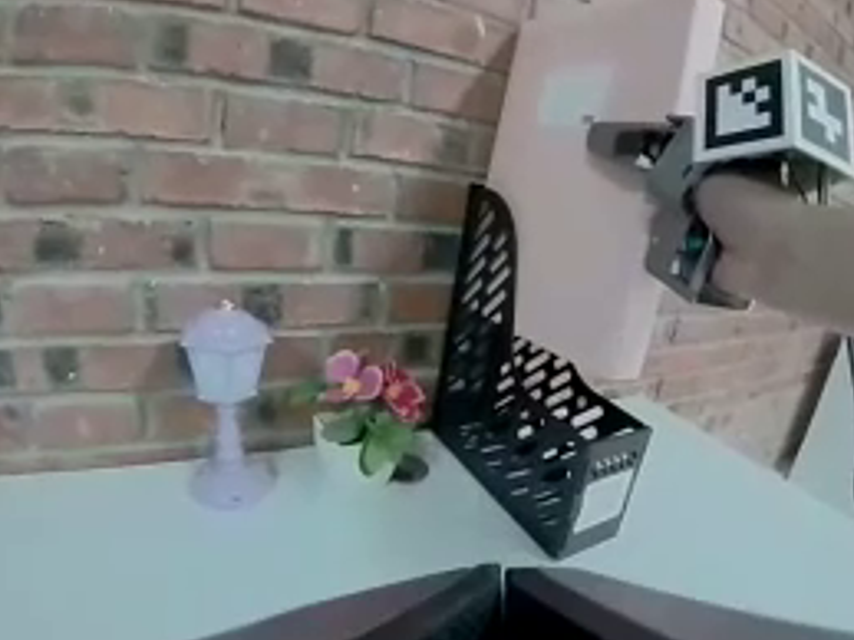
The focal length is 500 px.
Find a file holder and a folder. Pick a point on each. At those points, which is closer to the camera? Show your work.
File holder: pixel (535, 417), depth ≈ 45.6 cm
Folder: pixel (601, 206), depth ≈ 40.1 cm
Comparison: 40.1 < 45.6
Closer: folder
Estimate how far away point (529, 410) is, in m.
0.464
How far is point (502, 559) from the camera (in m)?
0.427
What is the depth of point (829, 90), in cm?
24.8
